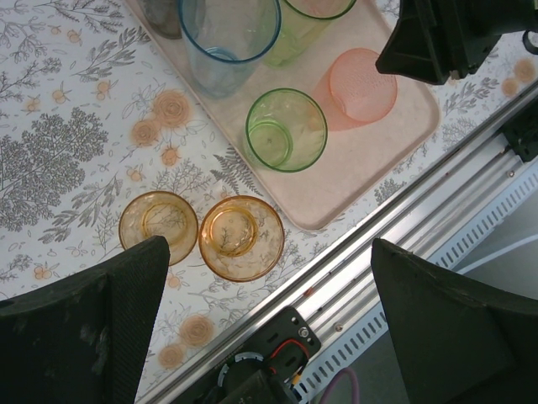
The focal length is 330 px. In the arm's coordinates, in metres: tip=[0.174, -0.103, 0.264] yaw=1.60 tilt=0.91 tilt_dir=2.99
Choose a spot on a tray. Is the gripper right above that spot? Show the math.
Tray: pixel (359, 156)
Going straight down, the gripper lands at: (225, 222)
Offset right in the picture ≈ 0.179 m
Offset up in the picture ≈ 0.086 m
Picture right, in the arm's axes = (cos(yaw), sin(yaw)) = (cos(1.60), sin(1.60)) = (-0.029, 1.000)
Picture up, in the arm's axes = (-sin(yaw), cos(yaw)) = (-1.000, -0.029)
Move = offset right · picture right + offset up · picture up = 0.179 · (-0.029, 1.000) + 0.086 · (-1.000, -0.029) = (-0.091, 0.177) m
Target = tip + move = (0.174, -0.103) + (-0.091, 0.177) = (0.083, 0.074) m
Length of the move = √((-0.091)² + 0.177²) = 0.199 m
Lined up (within 0.02 m)? 0.199 ≥ 0.02, so no
